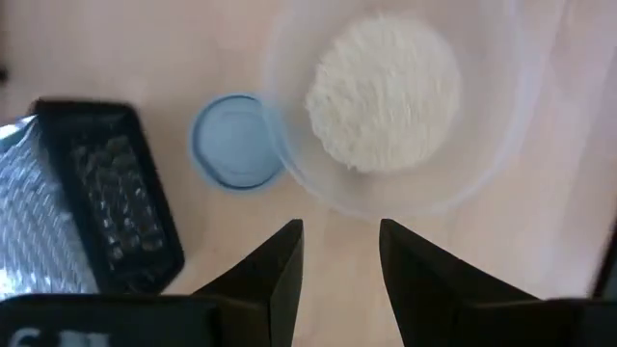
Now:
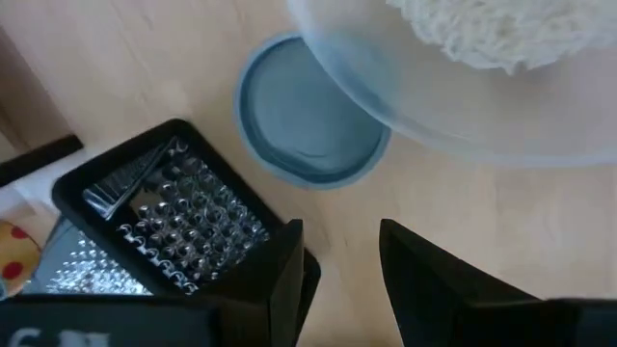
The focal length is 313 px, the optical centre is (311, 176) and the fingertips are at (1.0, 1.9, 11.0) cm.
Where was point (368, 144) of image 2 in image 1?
[265, 175]
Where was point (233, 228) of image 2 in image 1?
[127, 209]
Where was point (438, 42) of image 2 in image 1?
[321, 139]
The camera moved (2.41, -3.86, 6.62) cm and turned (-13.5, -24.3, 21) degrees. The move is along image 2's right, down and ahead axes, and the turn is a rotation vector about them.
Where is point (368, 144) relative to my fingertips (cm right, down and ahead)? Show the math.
In image 1: (265, 175)
Lens distortion: small
Without the rotation = (265, 175) rotated by (13.5, 24.3, -21) degrees = (387, 92)
Shift in y = 92 - 144 = -52 px
Pixels from centre = 92 - 176 = -84 px
Depth = (focal length · move down - pixels from centre · move ahead) / shift = (313 · (-3.86) - (-84) · 6.62) / (-52) = (-1208.18 - (-556.08)) / (-52) = -652.1 / (-52) = 12.5 cm
Right of the camera = (x - centre x) · depth / focal length = (368 - 311) · 12.5 / 313 = 2.3 cm
Down from the camera = (y - centre y) · depth / focal length = (144 - 176) · 12.5 / 313 = -1.3 cm
Offset = (right, down, depth) - fingertips = (2.3, -1.3, 12.5) - (1.0, 1.9, 11.0) = (1.3, -3.2, 1.5) cm
Would closing now pinch that exact spot? no
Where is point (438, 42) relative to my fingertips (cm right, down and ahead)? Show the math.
In image 1: (321, 139)
Lens distortion: small
Without the rotation = (321, 139) rotated by (13.5, 24.3, -21) degrees = (435, 25)
Shift in y = 25 - 42 = -17 px
Pixels from centre = 25 - 176 = -151 px
Depth = (focal length · move down - pixels from centre · move ahead) / shift = (313 · (-3.86) - (-151) · 6.62) / (-17) = (-1208.18 - (-999.62)) / (-17) = -208.56 / (-17) = 12.3 cm
Right of the camera = (x - centre x) · depth / focal length = (438 - 311) · 12.3 / 313 = 5.0 cm
Down from the camera = (y - centre y) · depth / focal length = (42 - 176) · 12.3 / 313 = -5.3 cm
Offset = (right, down, depth) - fingertips = (5.0, -5.3, 12.3) - (1.0, 1.9, 11.0) = (4.0, -7.2, 1.3) cm
Would closing now pinch that exact spot? no
